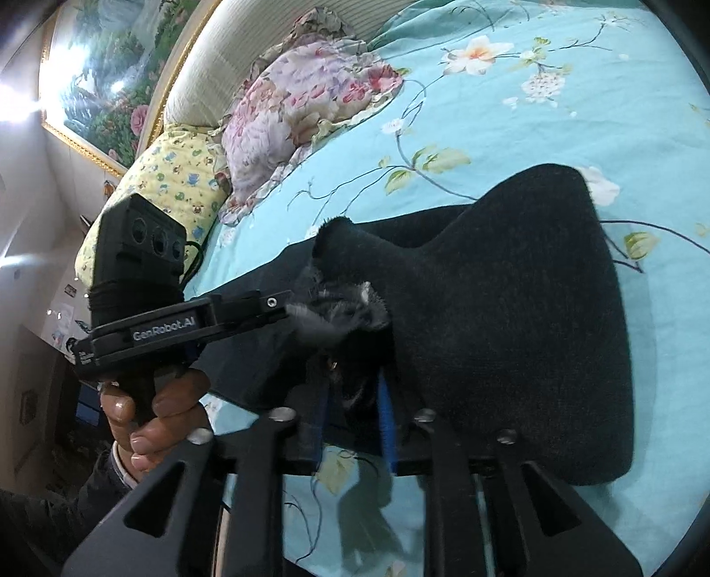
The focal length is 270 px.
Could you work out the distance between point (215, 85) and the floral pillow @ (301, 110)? 29.7 cm
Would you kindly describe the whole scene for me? A hand on the left holds a black gripper device over a bed, where a piece of black fabric is being handled. Another gripper's dark jaws are visible at the bottom of the view. Patterned pillows rest near the headboard, and a framed picture hangs on the wall behind.
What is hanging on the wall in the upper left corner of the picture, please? It is a framed picture with a gold-coloured frame.
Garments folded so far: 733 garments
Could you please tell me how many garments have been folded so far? So far, 733 garments have been folded.
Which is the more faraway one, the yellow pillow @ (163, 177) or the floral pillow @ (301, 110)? The yellow pillow
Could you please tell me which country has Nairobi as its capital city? Nairobi is the capital city of Kenya.
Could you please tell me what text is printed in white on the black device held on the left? GenRobot.AI
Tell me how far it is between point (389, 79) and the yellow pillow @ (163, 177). 55.2 cm
